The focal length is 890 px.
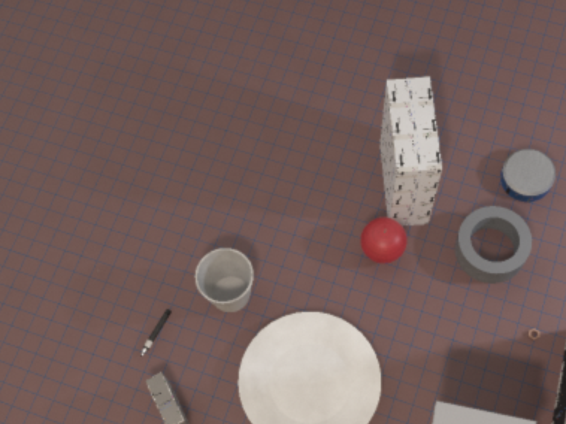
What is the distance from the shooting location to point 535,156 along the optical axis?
146.0 centimetres

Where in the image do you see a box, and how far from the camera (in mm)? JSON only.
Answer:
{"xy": [409, 150], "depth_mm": 1285}

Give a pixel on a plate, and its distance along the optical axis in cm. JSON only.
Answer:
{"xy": [309, 382], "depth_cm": 136.3}

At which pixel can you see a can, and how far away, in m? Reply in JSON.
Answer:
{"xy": [527, 175], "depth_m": 1.447}

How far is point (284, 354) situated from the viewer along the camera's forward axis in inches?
54.44

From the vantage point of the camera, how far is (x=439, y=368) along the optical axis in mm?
1366

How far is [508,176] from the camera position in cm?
144.8

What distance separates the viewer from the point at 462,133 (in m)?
1.523

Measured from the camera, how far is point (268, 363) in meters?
1.375

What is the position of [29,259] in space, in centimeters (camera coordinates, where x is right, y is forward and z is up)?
(-42.4, 147.5, -7.9)

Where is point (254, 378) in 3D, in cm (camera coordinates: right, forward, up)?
(-4.4, 136.1, -25.7)

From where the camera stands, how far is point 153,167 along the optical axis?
1.529 m

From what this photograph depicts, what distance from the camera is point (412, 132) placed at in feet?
4.254
